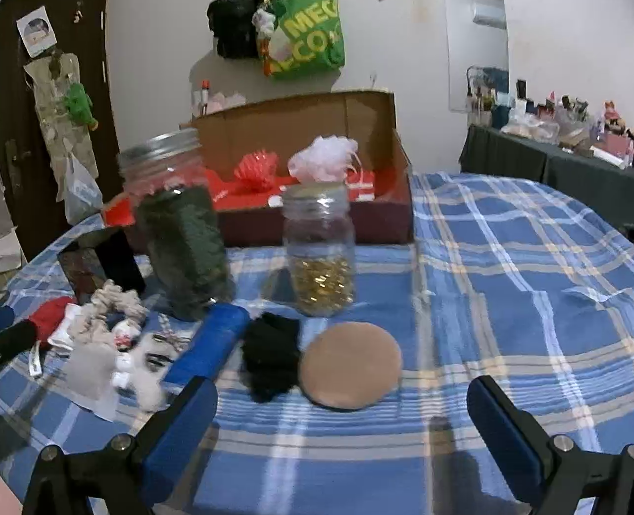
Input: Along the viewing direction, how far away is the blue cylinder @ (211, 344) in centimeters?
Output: About 15.8 cm.
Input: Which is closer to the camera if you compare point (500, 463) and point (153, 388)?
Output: Point (500, 463).
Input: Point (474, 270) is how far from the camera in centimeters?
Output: About 21.9 cm.
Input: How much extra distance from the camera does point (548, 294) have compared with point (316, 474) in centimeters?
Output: About 5.9 cm.
